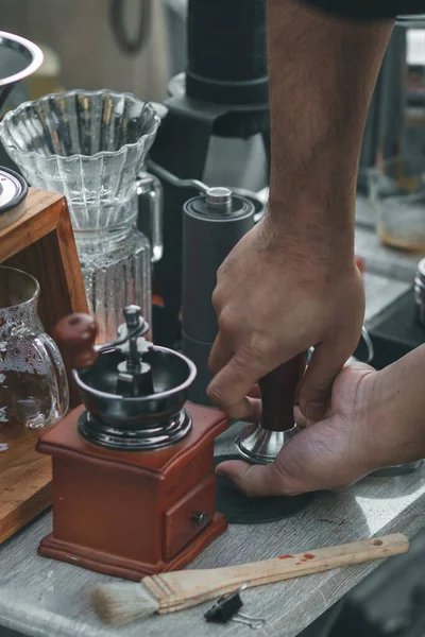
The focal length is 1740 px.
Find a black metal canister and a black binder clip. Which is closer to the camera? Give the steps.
Black metal canister: pixel (201, 272), depth ≈ 129.1 cm
Black binder clip: pixel (232, 612), depth ≈ 106.4 cm
Comparison: 106.4 < 129.1
Closer: black binder clip
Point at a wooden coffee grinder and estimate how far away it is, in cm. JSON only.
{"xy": [131, 457], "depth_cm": 108.1}
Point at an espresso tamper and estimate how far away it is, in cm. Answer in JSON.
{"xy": [273, 414], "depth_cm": 121.7}
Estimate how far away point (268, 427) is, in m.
1.226
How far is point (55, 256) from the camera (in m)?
1.221
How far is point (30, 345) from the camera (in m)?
1.199
